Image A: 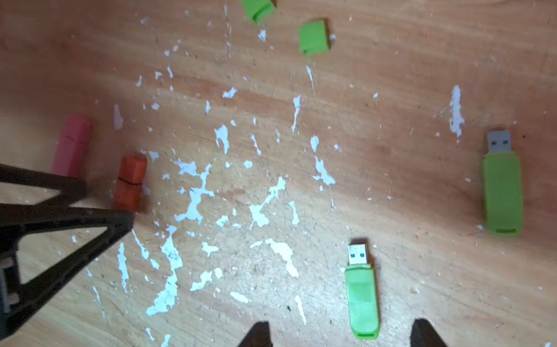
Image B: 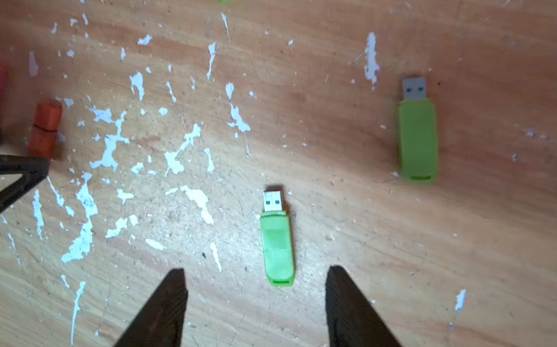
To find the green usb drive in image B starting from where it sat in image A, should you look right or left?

Left

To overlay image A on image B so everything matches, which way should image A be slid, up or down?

Up

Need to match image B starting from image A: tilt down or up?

Down

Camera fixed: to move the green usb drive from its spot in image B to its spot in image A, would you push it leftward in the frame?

No

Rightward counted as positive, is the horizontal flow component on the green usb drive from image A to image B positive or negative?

Negative

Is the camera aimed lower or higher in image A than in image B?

Higher

